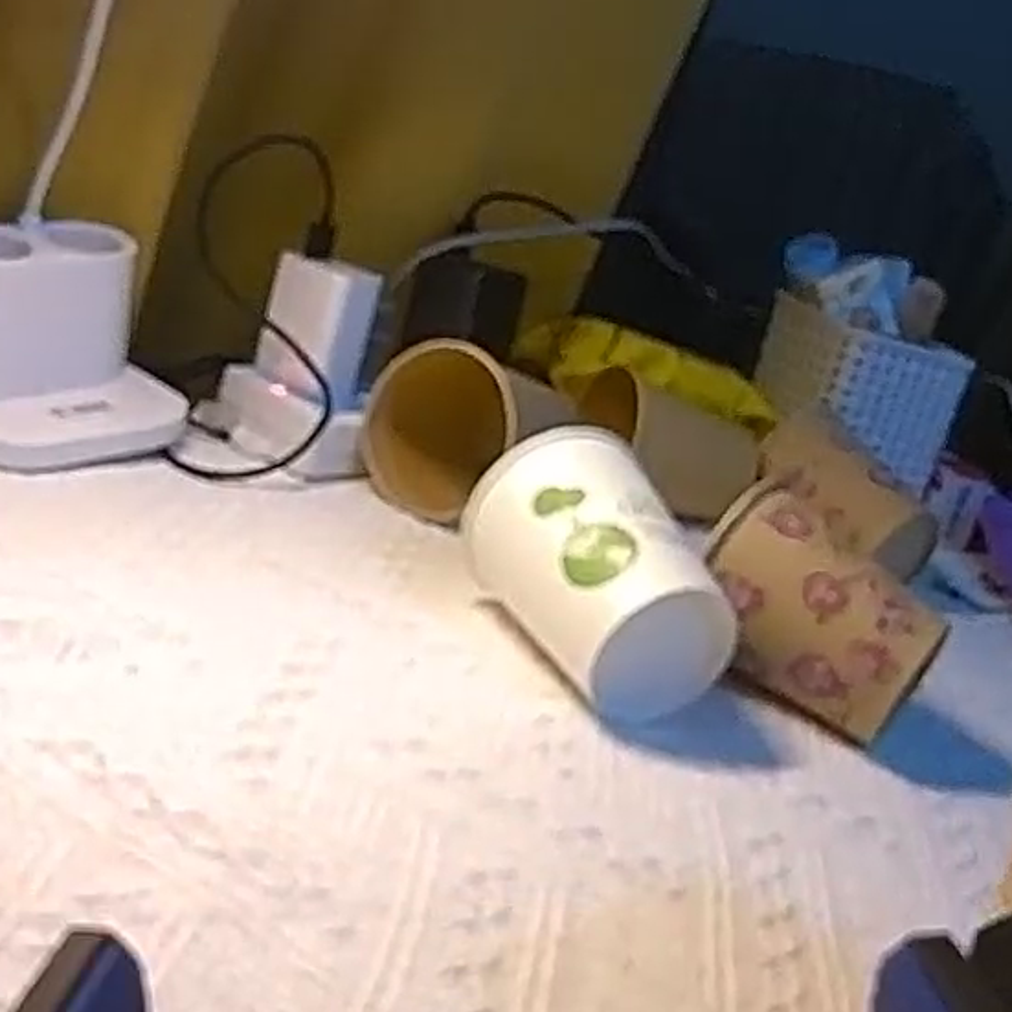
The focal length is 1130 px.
Query: Trimming the picture from its left side, which would disappear sooner: the cup at (573, 544) or the desk lamp at (32, 303)?
Result: The desk lamp
Query: In a horizontally flipped copy of this photo, which side would the desk lamp at (32, 303) be on compared with the cup at (573, 544), right or left?
Result: Right
Query: If you crop this photo a little at a time from the bottom edge, which of the desk lamp at (32, 303) or the cup at (573, 544) gets cut off first?
Result: The cup
